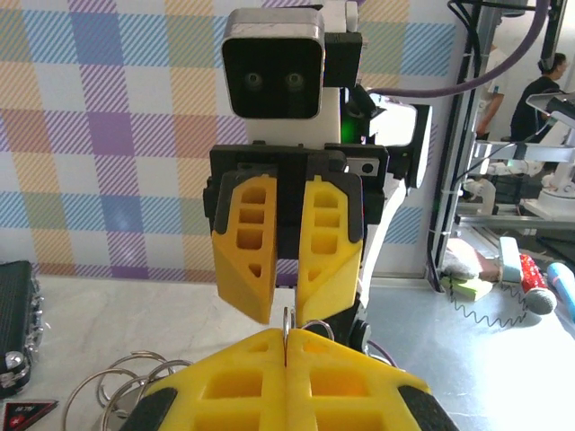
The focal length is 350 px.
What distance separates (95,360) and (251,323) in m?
0.251

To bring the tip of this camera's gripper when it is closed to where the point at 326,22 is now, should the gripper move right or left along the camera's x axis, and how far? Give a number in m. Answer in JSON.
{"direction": "right", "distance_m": 0.018}

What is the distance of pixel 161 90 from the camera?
685 millimetres

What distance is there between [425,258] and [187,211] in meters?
0.540

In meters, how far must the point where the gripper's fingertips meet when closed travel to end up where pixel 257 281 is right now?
0.042

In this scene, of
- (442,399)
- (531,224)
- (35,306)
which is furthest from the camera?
(531,224)

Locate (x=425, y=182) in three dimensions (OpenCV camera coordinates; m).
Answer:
(0.295, -0.070, 0.725)

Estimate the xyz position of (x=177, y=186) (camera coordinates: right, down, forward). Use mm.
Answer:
(-225, -65, 757)

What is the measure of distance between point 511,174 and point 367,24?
30.10 inches

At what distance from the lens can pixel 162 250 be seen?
0.814 meters

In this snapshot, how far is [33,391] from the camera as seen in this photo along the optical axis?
0.480 metres

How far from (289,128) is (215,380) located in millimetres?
146

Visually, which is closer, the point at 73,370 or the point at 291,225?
the point at 291,225

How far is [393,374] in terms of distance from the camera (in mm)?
68

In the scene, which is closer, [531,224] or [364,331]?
[364,331]

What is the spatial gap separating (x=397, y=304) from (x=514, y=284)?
0.274 metres

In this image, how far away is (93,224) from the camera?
796 millimetres

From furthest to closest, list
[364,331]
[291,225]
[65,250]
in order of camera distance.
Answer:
[65,250] > [364,331] > [291,225]

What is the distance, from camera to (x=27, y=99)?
700 mm

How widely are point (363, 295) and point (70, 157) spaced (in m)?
0.664

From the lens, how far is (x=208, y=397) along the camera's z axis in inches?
2.62

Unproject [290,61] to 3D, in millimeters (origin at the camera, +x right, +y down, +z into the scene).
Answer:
(3, -64, 145)

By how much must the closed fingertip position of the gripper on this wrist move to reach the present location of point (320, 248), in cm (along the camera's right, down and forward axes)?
(1.5, -2.2, 5.2)

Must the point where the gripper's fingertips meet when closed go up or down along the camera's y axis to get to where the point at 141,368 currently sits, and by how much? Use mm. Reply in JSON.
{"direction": "down", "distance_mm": 192}

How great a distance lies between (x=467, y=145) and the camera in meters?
0.670

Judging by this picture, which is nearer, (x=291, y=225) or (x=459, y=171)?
(x=291, y=225)

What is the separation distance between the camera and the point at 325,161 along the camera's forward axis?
172 mm
